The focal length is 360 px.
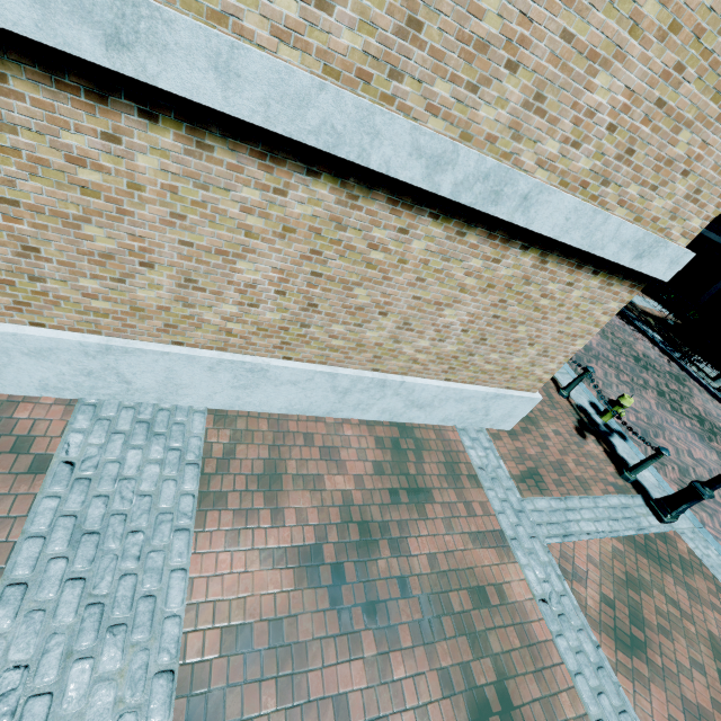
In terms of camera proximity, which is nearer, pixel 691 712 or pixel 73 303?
pixel 73 303

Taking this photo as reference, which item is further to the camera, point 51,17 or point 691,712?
point 691,712

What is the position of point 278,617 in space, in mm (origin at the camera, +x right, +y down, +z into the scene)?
(-718, 2262, 3168)

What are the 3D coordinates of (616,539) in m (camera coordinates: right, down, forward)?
(3.87, 2.70, 5.44)

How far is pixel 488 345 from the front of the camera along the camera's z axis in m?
4.79

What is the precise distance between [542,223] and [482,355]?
1.89 metres

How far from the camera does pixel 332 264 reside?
3473 millimetres

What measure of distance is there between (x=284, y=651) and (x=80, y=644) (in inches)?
58.7

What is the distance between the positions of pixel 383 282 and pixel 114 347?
2.73 metres

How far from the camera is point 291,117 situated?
2.49 m

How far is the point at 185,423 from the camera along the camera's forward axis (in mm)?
4117

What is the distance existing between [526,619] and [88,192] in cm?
579

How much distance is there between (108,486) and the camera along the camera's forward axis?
11.1 ft

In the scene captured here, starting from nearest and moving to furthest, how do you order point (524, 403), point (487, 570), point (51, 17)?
point (51, 17) < point (487, 570) < point (524, 403)

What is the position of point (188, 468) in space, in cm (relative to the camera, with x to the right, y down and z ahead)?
(-180, 112, 377)

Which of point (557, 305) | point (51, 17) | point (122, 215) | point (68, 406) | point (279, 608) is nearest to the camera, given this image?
point (51, 17)

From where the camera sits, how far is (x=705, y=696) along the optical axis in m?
4.13

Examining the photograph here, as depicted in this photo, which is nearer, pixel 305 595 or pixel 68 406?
pixel 305 595

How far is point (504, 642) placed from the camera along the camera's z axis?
373cm

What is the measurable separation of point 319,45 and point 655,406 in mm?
11623

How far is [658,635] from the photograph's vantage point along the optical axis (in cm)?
448

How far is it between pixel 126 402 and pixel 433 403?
12.8ft

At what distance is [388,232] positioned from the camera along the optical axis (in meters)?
3.36
